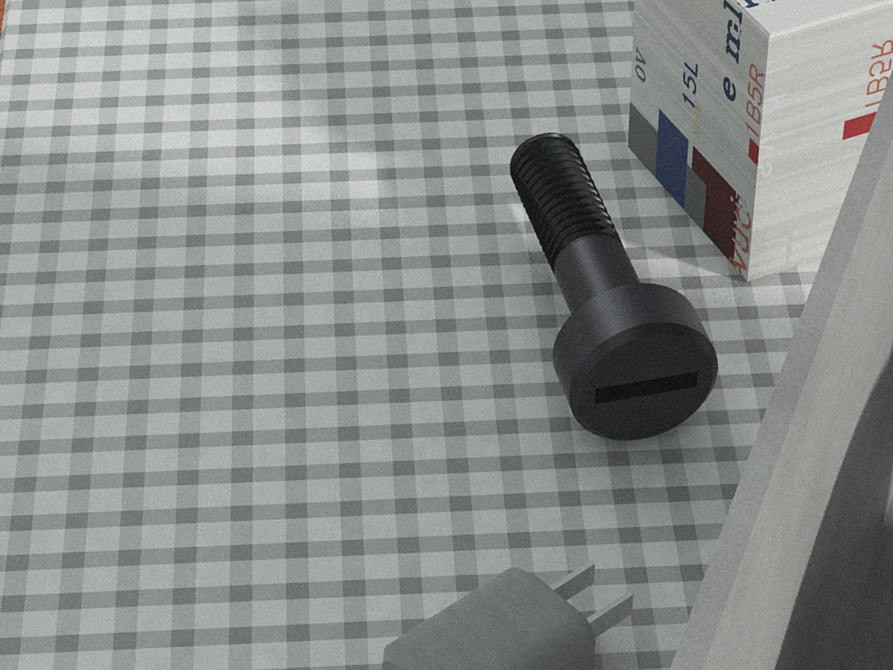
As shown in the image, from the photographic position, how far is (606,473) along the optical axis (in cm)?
62.8

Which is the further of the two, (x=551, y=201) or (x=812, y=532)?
(x=551, y=201)

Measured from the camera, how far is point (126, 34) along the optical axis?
0.774 metres

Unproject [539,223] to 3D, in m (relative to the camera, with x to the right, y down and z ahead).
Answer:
(0.024, -0.029, 0.670)

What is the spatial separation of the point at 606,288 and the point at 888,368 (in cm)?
11.8

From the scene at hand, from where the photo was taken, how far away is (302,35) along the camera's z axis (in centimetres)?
77.3

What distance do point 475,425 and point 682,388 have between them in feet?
0.176

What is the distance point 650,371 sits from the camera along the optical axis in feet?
2.034

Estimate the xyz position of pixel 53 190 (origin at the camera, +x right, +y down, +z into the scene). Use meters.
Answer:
(-0.110, -0.040, 0.716)

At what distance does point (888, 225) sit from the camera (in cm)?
47.1

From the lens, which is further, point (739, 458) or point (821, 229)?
point (821, 229)

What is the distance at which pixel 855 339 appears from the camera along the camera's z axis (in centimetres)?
45.8

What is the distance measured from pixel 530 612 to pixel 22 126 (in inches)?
10.10

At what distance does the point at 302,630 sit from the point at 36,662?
0.061 metres

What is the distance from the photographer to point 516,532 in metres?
0.613

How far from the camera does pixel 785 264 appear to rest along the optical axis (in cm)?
68.4

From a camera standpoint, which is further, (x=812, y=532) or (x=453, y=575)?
(x=453, y=575)
